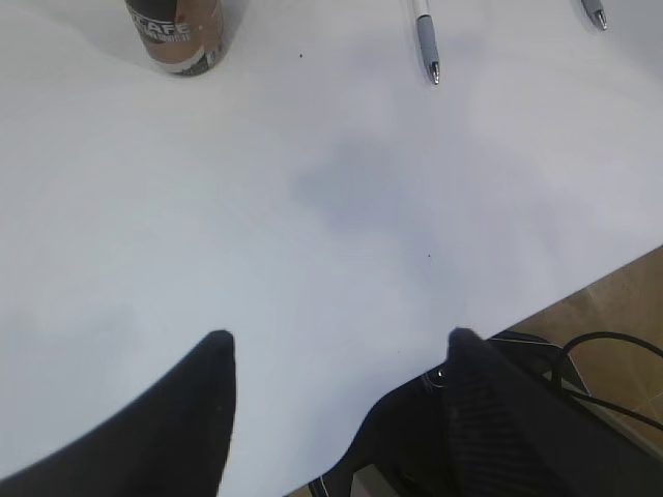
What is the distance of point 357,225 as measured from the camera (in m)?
0.365

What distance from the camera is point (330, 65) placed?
391mm

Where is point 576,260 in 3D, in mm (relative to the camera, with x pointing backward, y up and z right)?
(-377, -21, 179)

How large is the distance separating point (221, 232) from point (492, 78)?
0.242m

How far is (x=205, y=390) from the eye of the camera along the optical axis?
0.308 ft

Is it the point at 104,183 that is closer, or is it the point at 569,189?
the point at 104,183

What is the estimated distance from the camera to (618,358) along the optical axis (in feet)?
3.953

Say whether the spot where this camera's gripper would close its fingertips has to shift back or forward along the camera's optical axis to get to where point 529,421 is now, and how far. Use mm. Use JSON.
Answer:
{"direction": "back", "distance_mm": 41}

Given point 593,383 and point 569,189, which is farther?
point 593,383

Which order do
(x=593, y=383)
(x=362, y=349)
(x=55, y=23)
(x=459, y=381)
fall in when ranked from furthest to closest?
1. (x=593, y=383)
2. (x=55, y=23)
3. (x=362, y=349)
4. (x=459, y=381)

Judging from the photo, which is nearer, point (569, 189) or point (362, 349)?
point (362, 349)

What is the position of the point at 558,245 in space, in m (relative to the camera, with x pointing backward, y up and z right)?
(-0.378, -0.011, 0.167)

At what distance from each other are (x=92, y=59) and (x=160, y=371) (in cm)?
22.7

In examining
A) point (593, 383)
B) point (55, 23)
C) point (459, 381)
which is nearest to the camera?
point (459, 381)

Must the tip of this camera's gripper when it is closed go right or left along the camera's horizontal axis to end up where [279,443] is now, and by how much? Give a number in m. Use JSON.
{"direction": "left", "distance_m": 0.036}

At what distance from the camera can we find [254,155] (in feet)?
1.208

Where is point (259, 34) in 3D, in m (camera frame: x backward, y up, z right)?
(-0.390, 0.150, -0.056)

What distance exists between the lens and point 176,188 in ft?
1.170

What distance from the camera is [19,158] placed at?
0.350 metres

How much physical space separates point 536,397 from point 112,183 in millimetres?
330

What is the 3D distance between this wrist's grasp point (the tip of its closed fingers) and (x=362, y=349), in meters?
0.232

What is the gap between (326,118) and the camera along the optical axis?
0.381 meters

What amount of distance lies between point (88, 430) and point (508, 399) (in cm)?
30.8

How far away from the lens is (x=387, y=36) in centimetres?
40.2

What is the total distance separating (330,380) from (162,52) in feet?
0.805

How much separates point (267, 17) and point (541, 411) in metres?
0.376

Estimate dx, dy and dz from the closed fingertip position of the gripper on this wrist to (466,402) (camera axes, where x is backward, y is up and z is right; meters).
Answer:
(0.017, -0.003, 0.025)
